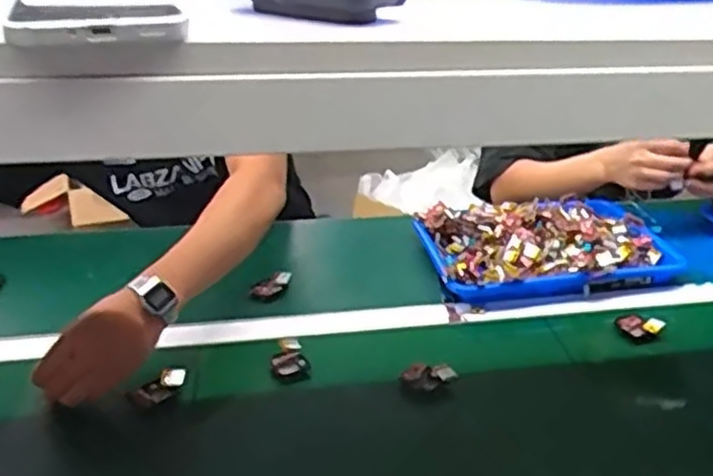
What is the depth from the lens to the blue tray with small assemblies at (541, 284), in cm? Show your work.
Edges: (432, 266), (665, 240)
Physical size across the view ~ 32.4 cm
Size in pixels = sqrt((665 - 432)**2 + (266 - 240)**2) = 234 px
Focal length ~ 750 px
Distance from the camera = focal length * physical size / size in pixels = 750 * 32.4 / 234 = 103.8 cm
